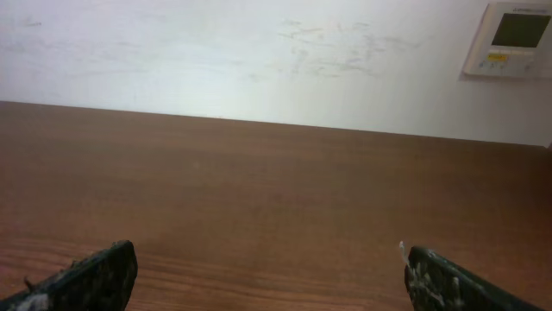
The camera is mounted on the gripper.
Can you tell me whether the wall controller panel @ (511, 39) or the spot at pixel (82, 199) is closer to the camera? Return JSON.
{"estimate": "spot at pixel (82, 199)"}
